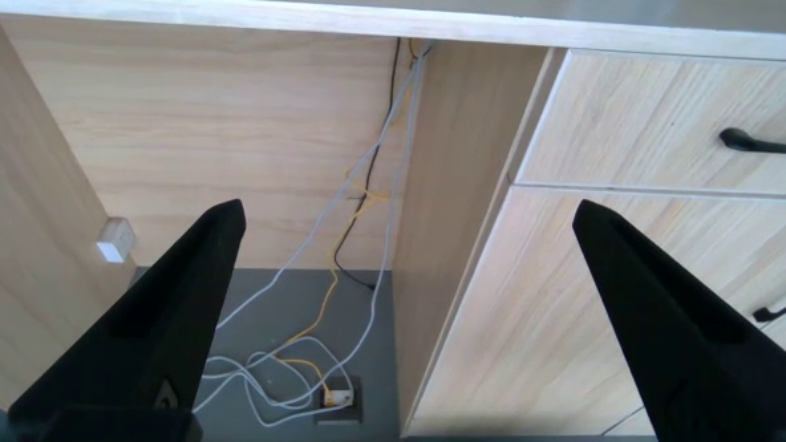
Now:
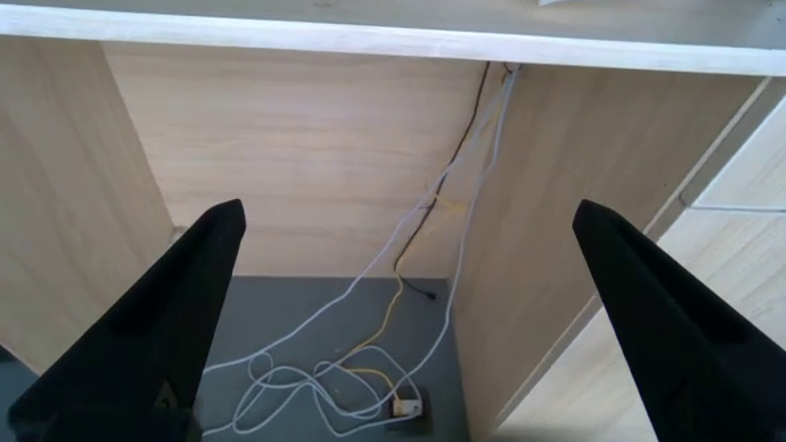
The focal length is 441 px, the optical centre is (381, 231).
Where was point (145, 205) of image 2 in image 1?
[68, 193]
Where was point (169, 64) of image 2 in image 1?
[77, 51]
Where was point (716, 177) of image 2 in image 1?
[528, 152]
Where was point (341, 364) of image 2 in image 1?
[276, 354]
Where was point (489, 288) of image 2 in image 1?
[410, 278]
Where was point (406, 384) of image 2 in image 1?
[339, 374]
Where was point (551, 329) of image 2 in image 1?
[440, 316]
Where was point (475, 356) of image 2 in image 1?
[404, 346]
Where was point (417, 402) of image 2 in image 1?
[348, 393]
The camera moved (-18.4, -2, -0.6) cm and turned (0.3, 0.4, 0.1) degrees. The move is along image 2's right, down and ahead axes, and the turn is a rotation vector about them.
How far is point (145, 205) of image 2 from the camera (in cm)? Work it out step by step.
In image 1: (68, 193)
Lens distortion: small
Without the rotation = (68, 193) rotated by (-0.3, -0.4, -0.1) degrees = (63, 196)
Disparity in x = 63 - 145 = -82 px
Pixels from centre = 63 - 381 = -318 px
Depth = (focal length * move right - pixels from centre * move ahead) / disparity = (441 * (-18.4) - (-318) * (-0.6)) / (-82) = (-8114.4 - 190.8) / (-82) = -8305.2 / (-82) = 101.3 cm
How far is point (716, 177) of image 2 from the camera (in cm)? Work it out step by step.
In image 1: (528, 152)
Lens distortion: small
Without the rotation = (528, 152) rotated by (-0.3, -0.4, -0.1) degrees = (524, 154)
Disparity in x = 524 - 716 = -192 px
Pixels from centre = 524 - 381 = 143 px
Depth = (focal length * move right - pixels from centre * move ahead) / disparity = (441 * (-18.4) - 143 * (-0.6)) / (-192) = (-8114.4 - (-85.8)) / (-192) = -8028.6 / (-192) = 41.8 cm
